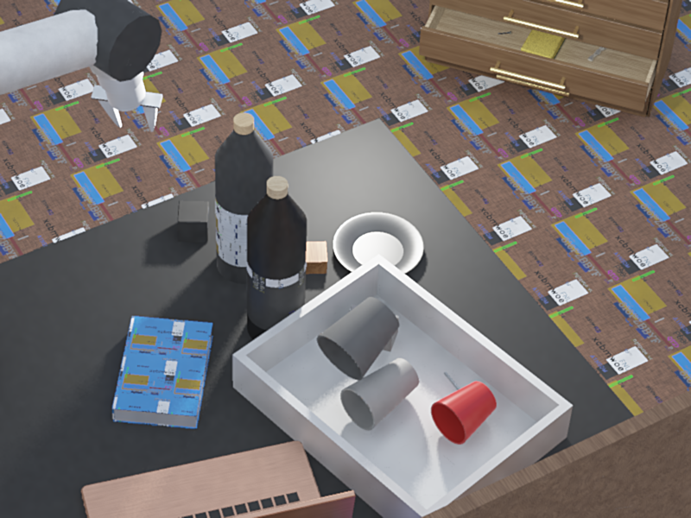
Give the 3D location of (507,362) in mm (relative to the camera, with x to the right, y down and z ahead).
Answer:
(238, 152, 2907)

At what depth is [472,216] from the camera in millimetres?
4270

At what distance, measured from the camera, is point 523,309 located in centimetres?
307.8

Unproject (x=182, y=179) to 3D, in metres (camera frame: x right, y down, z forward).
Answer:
(-0.355, -0.174, 4.317)

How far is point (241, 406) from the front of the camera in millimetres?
2930

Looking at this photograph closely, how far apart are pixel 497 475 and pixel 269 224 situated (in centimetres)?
48.1

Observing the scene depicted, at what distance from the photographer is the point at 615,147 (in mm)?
4431

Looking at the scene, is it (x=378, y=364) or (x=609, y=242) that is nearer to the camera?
(x=378, y=364)

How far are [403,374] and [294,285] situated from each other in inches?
8.18

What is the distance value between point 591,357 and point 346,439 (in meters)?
1.226

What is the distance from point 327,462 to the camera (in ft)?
9.335

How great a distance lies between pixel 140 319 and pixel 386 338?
388 millimetres

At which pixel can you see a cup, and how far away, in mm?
(358, 337), 2854 mm

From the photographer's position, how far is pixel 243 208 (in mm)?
2970

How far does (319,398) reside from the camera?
294.1cm

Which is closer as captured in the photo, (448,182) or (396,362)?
(396,362)

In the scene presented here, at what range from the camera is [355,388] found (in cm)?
286.7

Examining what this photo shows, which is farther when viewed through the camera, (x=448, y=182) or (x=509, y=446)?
(x=448, y=182)
